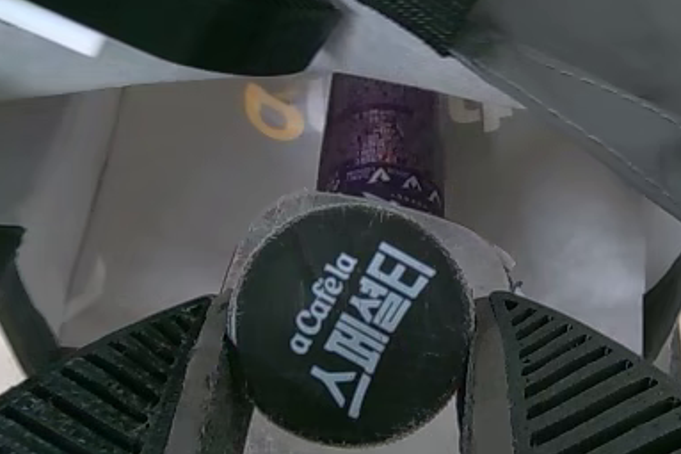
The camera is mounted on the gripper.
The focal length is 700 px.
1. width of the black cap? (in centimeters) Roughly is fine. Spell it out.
Four centimetres.
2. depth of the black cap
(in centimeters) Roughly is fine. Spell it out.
Eleven centimetres.
